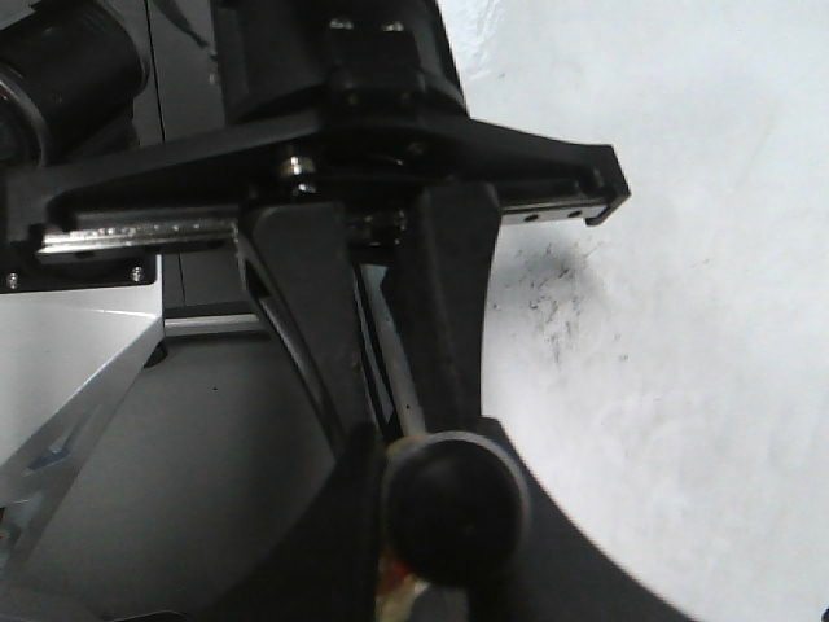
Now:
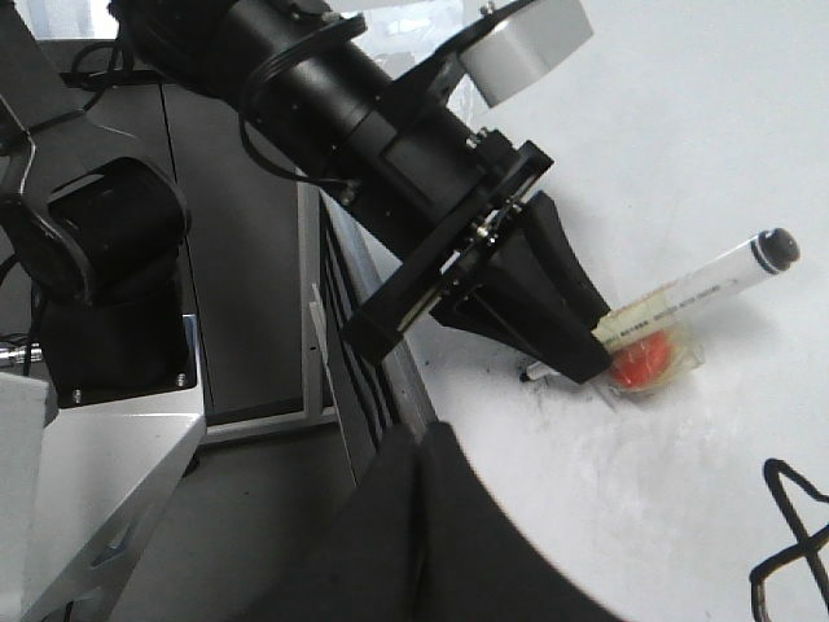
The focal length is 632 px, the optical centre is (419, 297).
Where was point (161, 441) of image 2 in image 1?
[110, 340]
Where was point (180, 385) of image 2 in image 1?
[136, 280]
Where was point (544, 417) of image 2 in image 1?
[566, 375]
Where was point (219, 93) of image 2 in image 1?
moved
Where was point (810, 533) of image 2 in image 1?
out of view
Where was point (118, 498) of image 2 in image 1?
[57, 400]
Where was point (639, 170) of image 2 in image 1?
[725, 75]
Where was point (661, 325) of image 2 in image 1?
moved
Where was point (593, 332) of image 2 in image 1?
moved
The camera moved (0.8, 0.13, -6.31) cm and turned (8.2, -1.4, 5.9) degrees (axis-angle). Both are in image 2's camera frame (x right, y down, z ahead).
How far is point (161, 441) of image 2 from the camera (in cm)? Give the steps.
Match in image 1: (110, 340)
Lens distortion: small
With the camera's turn undone = (110, 340) rotated by (-8.2, 1.4, -5.9) degrees = (133, 463)
Disparity in x = 133 − 161 = -28 px
Pixels from centre = 133 − 419 = -286 px
Depth = (focal length × move right − pixels from centre × move ahead) / disparity = (632 × 0.8 − (-286) × (-6.31)) / (-28) = (505.6 − 1804.66) / (-28) = -1299.06 / (-28) = 46.4 cm
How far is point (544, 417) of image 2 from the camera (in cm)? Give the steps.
Match in image 1: (566, 375)
Lens distortion: small
With the camera's turn undone = (566, 375) rotated by (-8.2, 1.4, -5.9) degrees = (599, 453)
Disparity in x = 599 − 544 = 55 px
Pixels from centre = 599 − 419 = 180 px
Depth = (focal length × move right − pixels from centre × move ahead) / disparity = (632 × 0.8 − 180 × (-6.31)) / 55 = (505.6 − (-1135.8)) / 55 = 1641.4 / 55 = 29.8 cm
